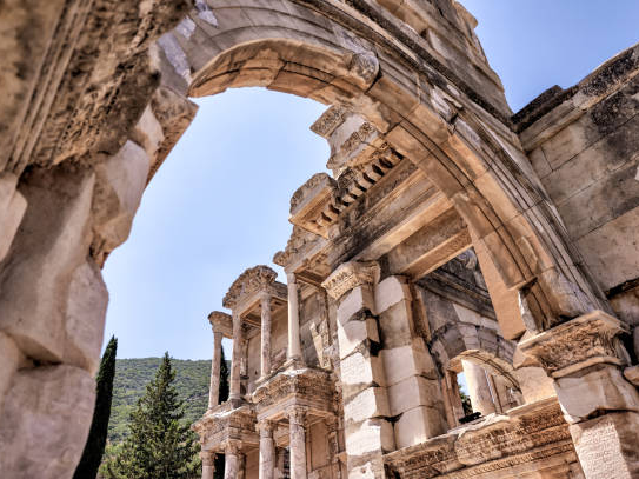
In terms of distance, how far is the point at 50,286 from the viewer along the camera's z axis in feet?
4.81

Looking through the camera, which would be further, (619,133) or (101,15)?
(619,133)

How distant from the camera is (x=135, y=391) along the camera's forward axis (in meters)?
57.8

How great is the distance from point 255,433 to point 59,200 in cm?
1522

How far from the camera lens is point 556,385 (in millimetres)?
4372

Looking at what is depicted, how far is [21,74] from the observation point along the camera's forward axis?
1.09 meters

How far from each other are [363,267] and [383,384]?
165 cm

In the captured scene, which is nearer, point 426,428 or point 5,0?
point 5,0

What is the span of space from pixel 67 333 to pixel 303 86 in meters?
3.28

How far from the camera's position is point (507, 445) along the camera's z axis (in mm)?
4749

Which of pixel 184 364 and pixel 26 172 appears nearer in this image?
pixel 26 172

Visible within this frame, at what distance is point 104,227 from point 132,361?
251 feet

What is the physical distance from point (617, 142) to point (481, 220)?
178 centimetres

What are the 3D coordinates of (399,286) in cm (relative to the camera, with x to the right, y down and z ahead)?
(111, 65, 632)

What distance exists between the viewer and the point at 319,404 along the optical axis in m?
13.1

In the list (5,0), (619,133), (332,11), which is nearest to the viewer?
(5,0)

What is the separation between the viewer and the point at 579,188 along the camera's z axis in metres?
5.39

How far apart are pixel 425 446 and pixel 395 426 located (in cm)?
53

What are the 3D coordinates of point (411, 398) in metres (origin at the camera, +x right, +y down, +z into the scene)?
(1.10, 1.90, 5.49)

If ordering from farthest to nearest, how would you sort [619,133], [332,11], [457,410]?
1. [457,410]
2. [619,133]
3. [332,11]

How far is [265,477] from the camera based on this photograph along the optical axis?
12.9 meters

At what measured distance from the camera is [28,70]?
1.09 m

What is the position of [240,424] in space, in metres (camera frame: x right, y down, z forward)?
(-2.61, 6.13, 15.17)
